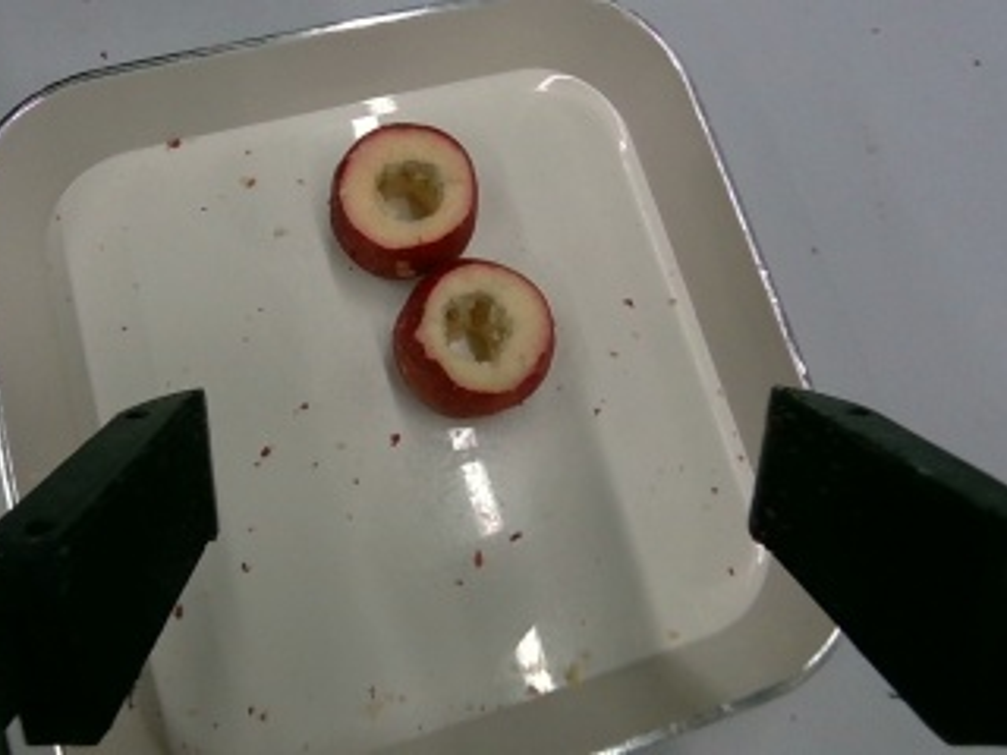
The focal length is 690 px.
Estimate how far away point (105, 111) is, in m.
0.14
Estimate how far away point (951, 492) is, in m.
0.06
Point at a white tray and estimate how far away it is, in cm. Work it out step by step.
Pixel: (489, 586)
Edge pixels: (5, 465), (784, 335)
Size in the image = sqrt((784 - 5)**2 + (465 - 335)**2) = 790 px
Physical size ~ 15.0 cm
Distance from the camera = focal length * physical size / size in the image = 690 * 15.0 / 790 = 13.1 cm
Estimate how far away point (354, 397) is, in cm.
14.2
